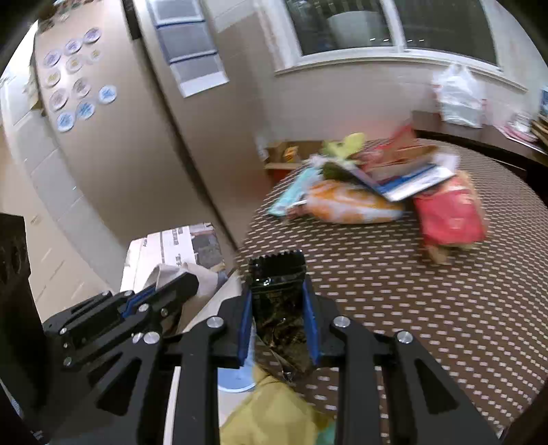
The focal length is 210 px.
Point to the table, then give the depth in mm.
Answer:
(411,291), 159 mm

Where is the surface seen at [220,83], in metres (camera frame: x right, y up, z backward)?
(-0.264, 0.699, -0.813)

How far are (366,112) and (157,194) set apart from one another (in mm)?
1154

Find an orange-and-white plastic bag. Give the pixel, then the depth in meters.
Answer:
(349, 205), 0.219 meters

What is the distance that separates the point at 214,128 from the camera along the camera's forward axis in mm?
868

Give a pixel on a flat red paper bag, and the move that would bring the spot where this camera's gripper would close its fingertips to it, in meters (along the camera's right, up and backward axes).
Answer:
[449, 216], offset (0.174, 0.050, -0.029)

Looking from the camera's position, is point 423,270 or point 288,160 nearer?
point 423,270

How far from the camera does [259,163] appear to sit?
1193 mm

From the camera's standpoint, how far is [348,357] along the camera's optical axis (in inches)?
2.25

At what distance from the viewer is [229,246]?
112.3cm

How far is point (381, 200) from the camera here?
21.0 centimetres

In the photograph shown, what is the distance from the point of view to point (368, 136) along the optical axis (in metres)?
1.09

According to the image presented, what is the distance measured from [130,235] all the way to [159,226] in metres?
0.13

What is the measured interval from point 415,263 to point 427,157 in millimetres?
126

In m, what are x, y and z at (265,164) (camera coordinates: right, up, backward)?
(-0.062, 0.445, -1.396)

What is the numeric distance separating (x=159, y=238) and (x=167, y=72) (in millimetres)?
797

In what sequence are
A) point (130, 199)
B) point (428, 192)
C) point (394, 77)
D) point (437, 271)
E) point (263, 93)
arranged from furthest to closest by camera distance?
point (263, 93) > point (394, 77) > point (130, 199) > point (428, 192) > point (437, 271)

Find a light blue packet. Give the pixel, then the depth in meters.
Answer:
(291, 195), 0.320 meters

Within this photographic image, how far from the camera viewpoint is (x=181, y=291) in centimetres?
13.2

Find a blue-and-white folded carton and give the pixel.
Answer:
(411, 178)

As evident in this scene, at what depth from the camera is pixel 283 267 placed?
10.3 cm

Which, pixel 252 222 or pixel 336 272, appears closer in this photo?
pixel 336 272
